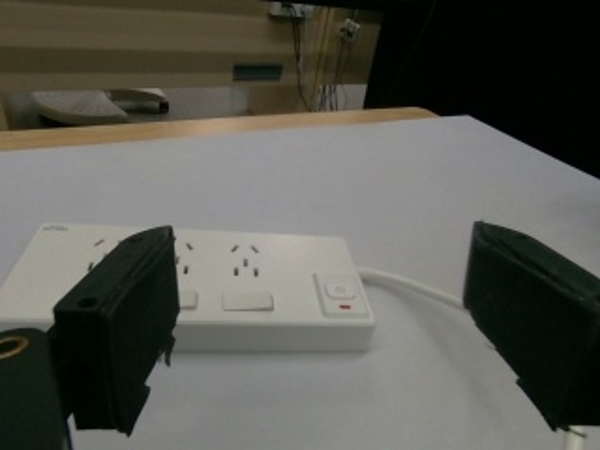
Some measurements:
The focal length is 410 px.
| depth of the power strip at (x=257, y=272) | 263 millimeters |
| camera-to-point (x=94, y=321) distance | 63 millimeters |
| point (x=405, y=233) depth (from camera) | 377 millimeters |
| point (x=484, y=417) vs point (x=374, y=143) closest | point (x=484, y=417) |
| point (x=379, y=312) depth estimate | 288 millimeters |
